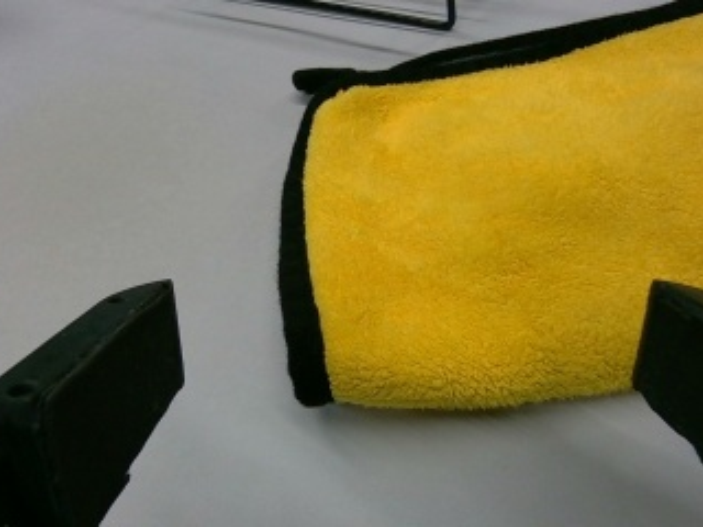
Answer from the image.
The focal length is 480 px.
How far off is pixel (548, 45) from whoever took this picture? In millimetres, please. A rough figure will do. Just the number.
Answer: 198
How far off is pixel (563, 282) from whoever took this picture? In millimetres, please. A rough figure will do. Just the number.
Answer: 136
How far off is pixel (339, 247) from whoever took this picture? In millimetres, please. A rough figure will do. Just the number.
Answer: 151
